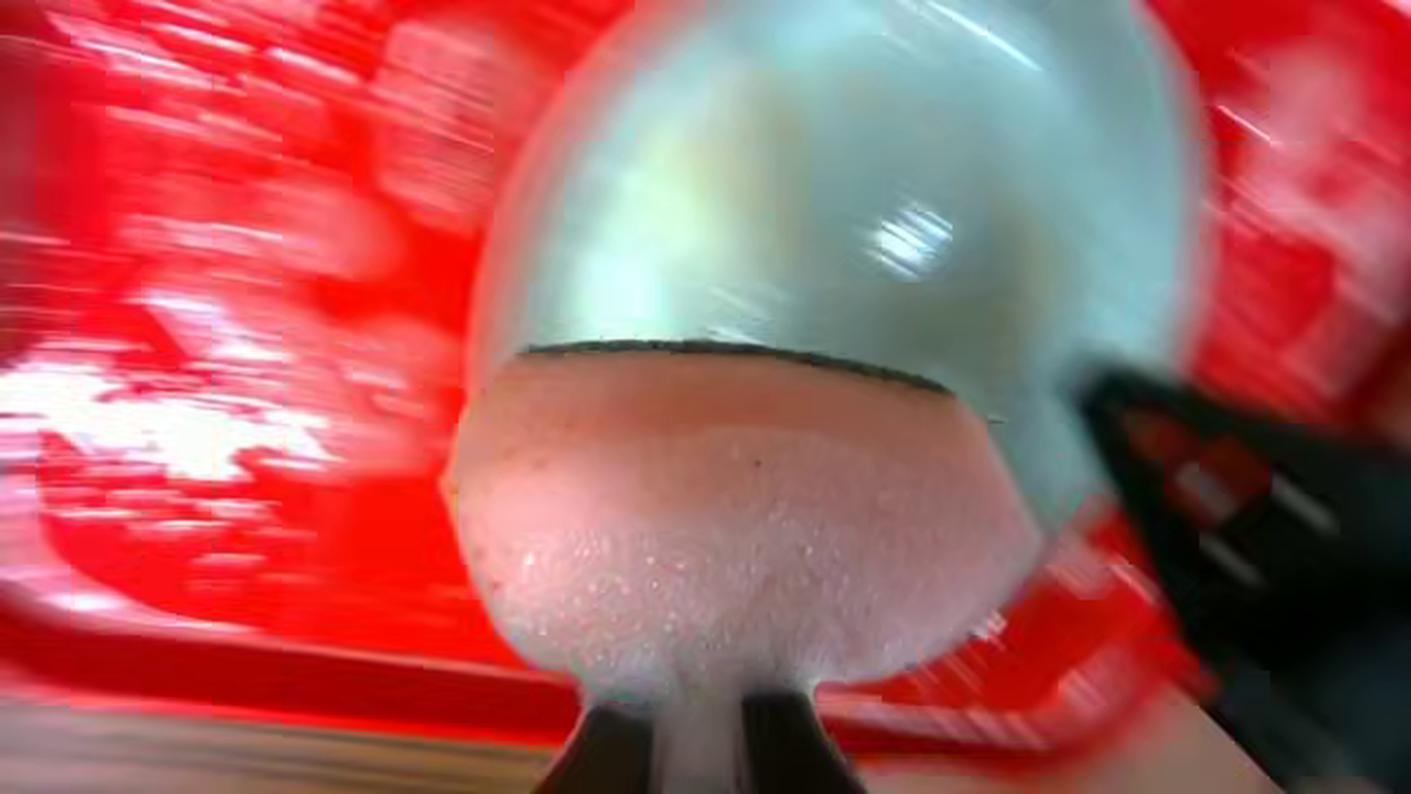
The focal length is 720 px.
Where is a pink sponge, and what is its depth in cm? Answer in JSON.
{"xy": [739, 541], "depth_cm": 6.9}
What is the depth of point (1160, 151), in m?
0.20
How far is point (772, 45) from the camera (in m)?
0.16
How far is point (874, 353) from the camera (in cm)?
20.2
